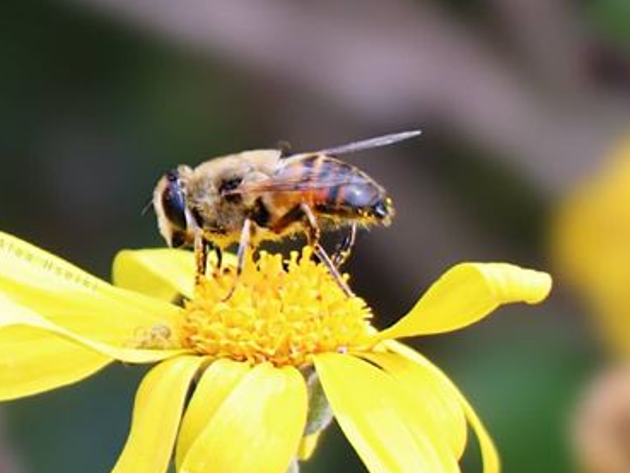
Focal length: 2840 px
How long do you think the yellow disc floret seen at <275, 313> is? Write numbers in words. one centimetre
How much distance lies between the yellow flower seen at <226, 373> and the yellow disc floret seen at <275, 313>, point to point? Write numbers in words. one centimetre
